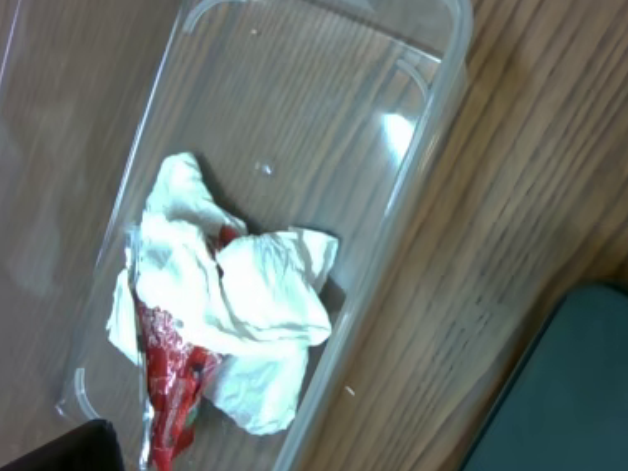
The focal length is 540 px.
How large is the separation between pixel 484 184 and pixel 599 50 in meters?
0.076

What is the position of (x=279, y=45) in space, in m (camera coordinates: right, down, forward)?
(-0.017, -0.097, 0.283)

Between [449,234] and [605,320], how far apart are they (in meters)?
0.082

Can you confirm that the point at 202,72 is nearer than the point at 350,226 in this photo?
No

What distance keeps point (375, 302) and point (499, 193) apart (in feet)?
0.275

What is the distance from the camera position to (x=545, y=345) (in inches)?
9.50

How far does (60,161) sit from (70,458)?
0.245 m

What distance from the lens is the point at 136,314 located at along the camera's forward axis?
28.7 cm

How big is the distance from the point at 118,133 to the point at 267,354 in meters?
0.155

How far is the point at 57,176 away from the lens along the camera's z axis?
300 millimetres

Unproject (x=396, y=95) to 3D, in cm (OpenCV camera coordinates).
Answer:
(4.1, -6.8, 26.2)

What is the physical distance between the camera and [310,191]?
0.934ft

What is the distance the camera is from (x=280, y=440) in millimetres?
306

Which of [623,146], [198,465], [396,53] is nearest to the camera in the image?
[623,146]

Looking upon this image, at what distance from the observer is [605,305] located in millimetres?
229

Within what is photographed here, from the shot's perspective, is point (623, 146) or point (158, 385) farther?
point (158, 385)

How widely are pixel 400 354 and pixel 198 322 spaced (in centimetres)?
10.3

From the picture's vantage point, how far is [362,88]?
26.8 centimetres

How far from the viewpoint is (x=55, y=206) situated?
31.1 cm

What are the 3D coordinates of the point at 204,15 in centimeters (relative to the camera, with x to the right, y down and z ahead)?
(-5.7, -11.7, 29.8)

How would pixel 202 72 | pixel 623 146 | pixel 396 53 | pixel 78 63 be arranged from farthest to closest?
pixel 202 72 > pixel 78 63 > pixel 396 53 > pixel 623 146

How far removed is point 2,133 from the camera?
255mm

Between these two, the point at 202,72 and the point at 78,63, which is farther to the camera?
the point at 202,72
